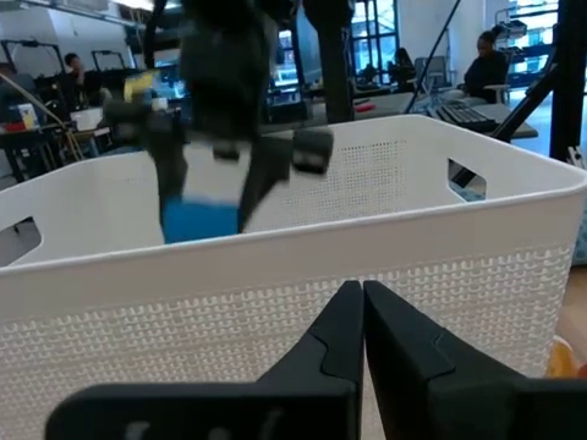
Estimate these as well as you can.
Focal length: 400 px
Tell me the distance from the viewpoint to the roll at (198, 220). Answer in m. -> 0.313 metres.
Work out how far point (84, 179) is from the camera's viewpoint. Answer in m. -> 0.422 metres.
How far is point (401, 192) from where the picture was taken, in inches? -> 16.7 inches.
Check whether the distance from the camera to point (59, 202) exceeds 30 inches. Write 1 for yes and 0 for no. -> 0
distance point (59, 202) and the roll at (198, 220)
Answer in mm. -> 161 millimetres.
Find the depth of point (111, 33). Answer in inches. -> 194.7 inches.
